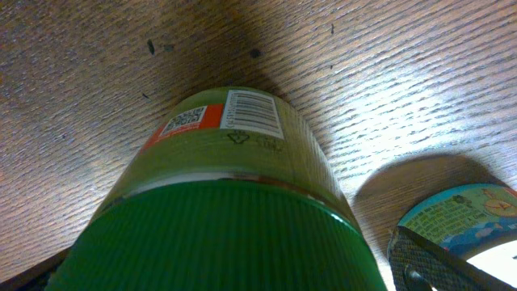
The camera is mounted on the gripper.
Prompt: When adding a border on one side to centre the tuna can @ (464, 218), which side gets the border, right or left?
Response: right

Prompt: Would cropping away the right half of this picture keep the tuna can @ (464, 218) in view?
Response: no

Prompt: If the camera moved only as far as the green-lidded jar @ (229, 160) is away, would it still fall short of the tuna can @ (464, 218)?
Response: yes

Prompt: A gripper starting at the camera moves straight at a fixed speed. Which of the green-lidded jar @ (229, 160) or the tuna can @ (464, 218) takes less time to reach?
Response: the green-lidded jar

Prompt: Which of the green-lidded jar @ (229, 160) or the tuna can @ (464, 218) has the larger y coordinate if y increases upward in the image?
Response: the green-lidded jar

